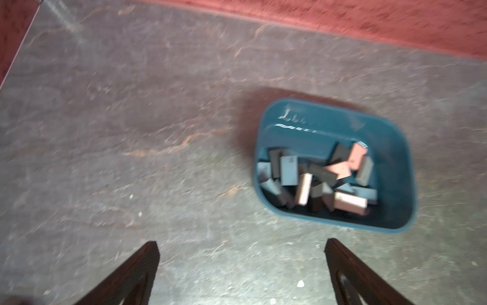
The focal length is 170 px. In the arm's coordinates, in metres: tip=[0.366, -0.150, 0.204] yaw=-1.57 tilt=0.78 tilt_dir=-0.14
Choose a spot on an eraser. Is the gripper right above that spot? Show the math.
Eraser: pixel (362, 177)
Going straight down, the gripper lands at: (225, 222)
Gap right in the image ≈ 0.235 m
Gap up in the image ≈ 0.069 m
Image right, in the arm's axes = (cos(yaw), sin(yaw)) = (cos(-1.57), sin(-1.57)) = (0.001, -1.000)
Image up, in the arm's axes = (-sin(yaw), cos(yaw)) = (1.000, 0.001)
Move = gap right * image right + gap up * image up = 0.235 * (0.001, -1.000) + 0.069 * (1.000, 0.001) = (0.069, -0.235) m
Target = tip + move = (0.366, -0.150) + (0.069, -0.235) = (0.435, -0.385) m
Length of the move = sqrt(0.069^2 + (-0.235)^2) = 0.245 m
Lined up (within 0.02 m)? 0.245 >= 0.02, so no
